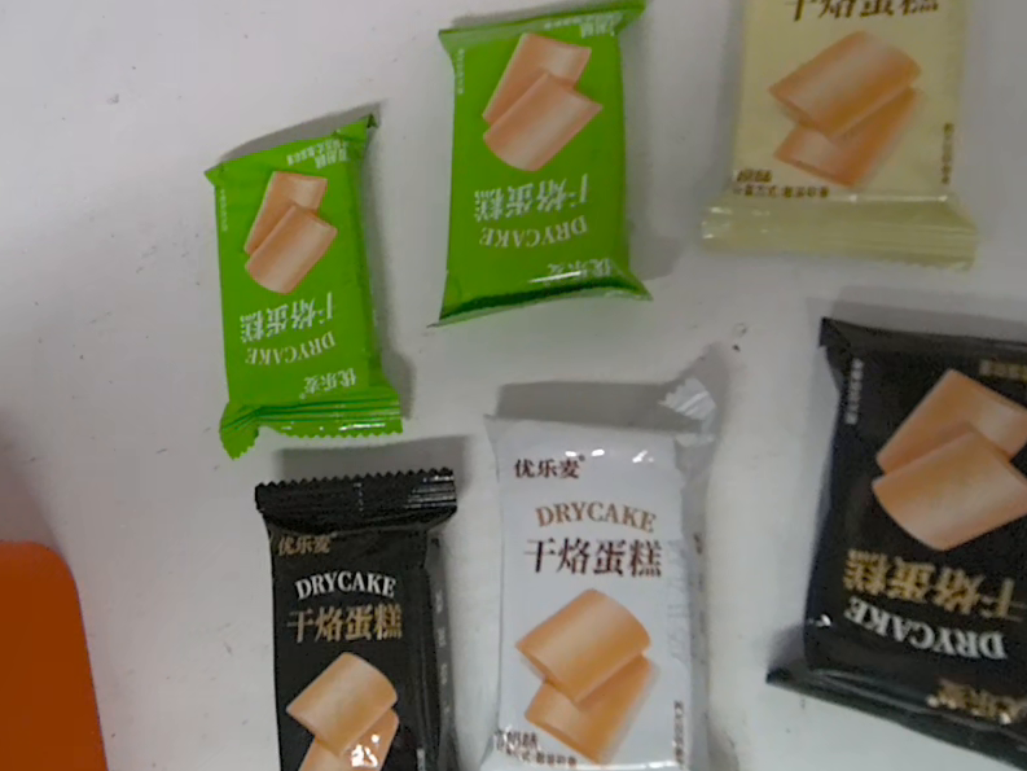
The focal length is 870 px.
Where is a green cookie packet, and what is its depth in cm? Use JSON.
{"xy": [306, 381], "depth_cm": 22.9}
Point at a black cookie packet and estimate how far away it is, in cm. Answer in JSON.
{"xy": [936, 608], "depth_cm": 17.2}
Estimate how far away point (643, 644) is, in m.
0.190
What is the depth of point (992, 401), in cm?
17.4
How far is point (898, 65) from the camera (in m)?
0.188
